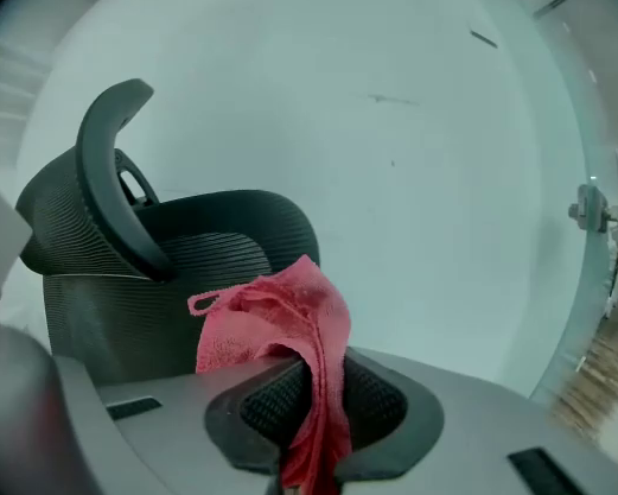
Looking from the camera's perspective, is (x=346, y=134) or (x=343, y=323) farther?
(x=346, y=134)

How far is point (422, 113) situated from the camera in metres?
0.195

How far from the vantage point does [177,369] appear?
13.6cm

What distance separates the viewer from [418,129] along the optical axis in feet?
0.653

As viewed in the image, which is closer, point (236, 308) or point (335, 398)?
point (335, 398)

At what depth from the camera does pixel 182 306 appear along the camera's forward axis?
0.143 m

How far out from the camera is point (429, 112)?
0.194 meters

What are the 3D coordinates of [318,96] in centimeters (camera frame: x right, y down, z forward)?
(0.8, -20.4, 20.4)

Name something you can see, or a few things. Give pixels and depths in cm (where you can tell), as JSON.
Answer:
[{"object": "red cloth", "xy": [278, 313], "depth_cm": 10.6}, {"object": "chair", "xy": [174, 267]}]

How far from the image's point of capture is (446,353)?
21.3 cm

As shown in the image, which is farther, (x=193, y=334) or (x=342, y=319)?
(x=193, y=334)

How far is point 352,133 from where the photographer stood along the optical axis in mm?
207

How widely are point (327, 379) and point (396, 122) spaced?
29.2 centimetres

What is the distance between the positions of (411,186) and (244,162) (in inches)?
8.65

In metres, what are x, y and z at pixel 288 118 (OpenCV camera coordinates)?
(-0.030, -0.170, 0.211)

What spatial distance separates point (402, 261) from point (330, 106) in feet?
0.756

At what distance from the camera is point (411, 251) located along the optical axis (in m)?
0.217

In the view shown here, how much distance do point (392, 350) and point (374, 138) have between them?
30.1 centimetres
